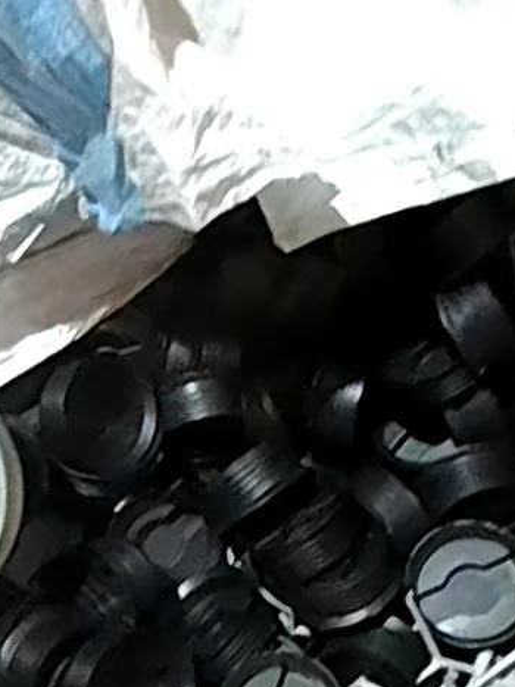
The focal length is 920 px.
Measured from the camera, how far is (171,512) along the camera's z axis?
0.62 meters

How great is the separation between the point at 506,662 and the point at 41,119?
0.41 metres

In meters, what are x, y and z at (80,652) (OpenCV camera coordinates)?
(-0.102, 0.178, 0.509)

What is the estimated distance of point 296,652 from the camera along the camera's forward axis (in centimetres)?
56.4

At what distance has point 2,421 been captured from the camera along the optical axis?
1.860ft

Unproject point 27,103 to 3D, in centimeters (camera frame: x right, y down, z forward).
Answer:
(-12.3, -12.6, 49.5)

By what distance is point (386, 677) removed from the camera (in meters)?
0.57

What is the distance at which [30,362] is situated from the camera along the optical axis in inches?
22.97

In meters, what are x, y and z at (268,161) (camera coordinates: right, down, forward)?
(0.004, -0.082, 0.430)

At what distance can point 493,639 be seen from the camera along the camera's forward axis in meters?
0.55

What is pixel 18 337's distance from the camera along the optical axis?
57.9 centimetres

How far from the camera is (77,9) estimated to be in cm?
41.2

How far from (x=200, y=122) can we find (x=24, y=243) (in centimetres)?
16.9

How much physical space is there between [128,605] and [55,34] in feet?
1.14

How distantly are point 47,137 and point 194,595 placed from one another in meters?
0.30

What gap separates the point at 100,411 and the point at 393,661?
0.25m

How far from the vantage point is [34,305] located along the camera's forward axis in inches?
22.72
